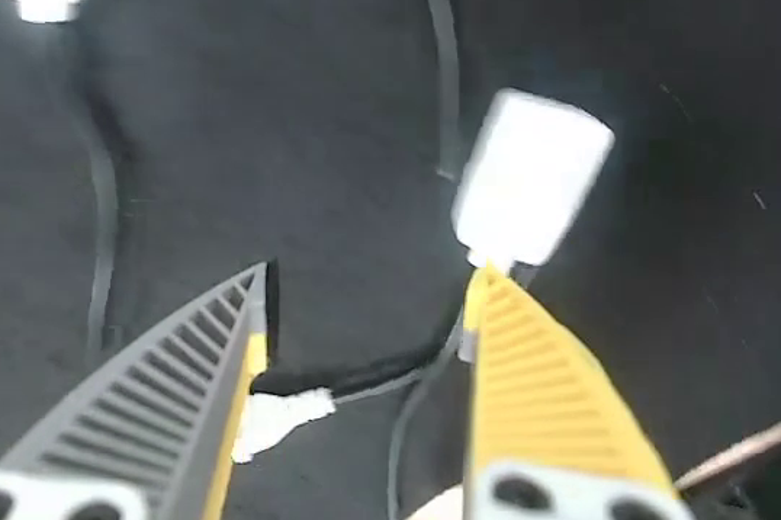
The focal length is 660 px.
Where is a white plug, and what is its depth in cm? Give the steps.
Location: (542, 150)
Edge pixels: (469, 162), (578, 209)
Apparent size = √((578 − 469)² + (209 − 162)²) = 119 px
True size ≈ 3.4 cm
Distance = focal length × true size ÷ apparent size = 660 × 3.4 ÷ 119 = 18.9 cm
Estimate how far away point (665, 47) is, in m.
0.199
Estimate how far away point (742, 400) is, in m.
0.245
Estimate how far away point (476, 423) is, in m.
0.088
